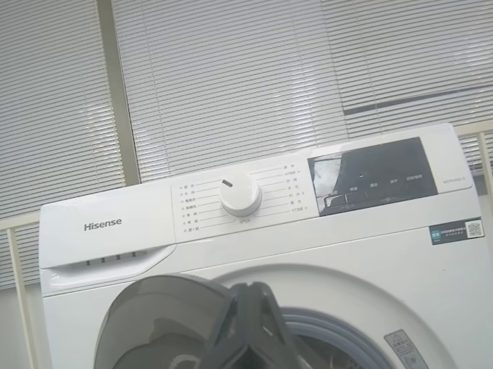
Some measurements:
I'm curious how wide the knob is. 2.0 in
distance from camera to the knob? Estimated at 16.5 in.
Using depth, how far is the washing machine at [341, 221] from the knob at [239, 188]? Somewhere around 5.1 in.
